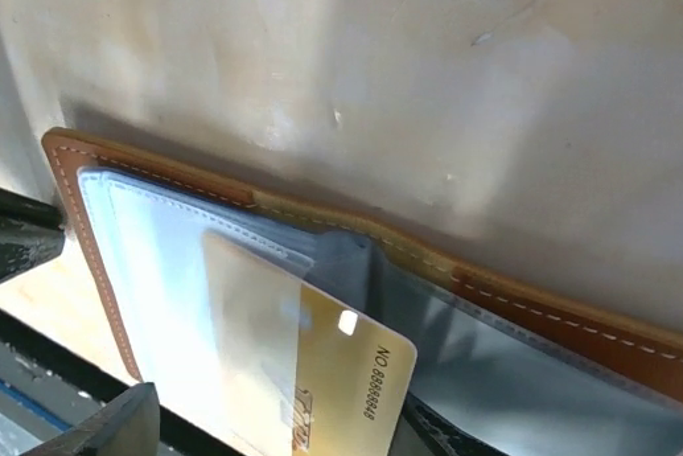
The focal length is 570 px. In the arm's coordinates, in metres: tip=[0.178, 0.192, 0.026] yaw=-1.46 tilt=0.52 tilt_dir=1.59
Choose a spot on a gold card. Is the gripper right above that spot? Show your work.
Gold card: pixel (312, 358)
Where the gripper would land: (269, 390)
Error right in the image ≈ 0.013 m
Error up in the image ≈ 0.023 m
Image right, in the arm's axes = (cos(yaw), sin(yaw)) = (cos(-1.46), sin(-1.46)) = (0.111, -0.994)
Image up, in the arm's axes = (-sin(yaw), cos(yaw)) = (0.994, 0.111)
Move = error right × image right + error up × image up = 0.013 × (0.111, -0.994) + 0.023 × (0.994, 0.111) = (0.024, -0.010) m
New position = tip + move = (0.178, 0.192) + (0.024, -0.010) = (0.202, 0.182) m
Length of the move = √(0.024² + (-0.010)²) = 0.026 m
Lined up (within 0.02 m)? 0.026 ≥ 0.02, so no
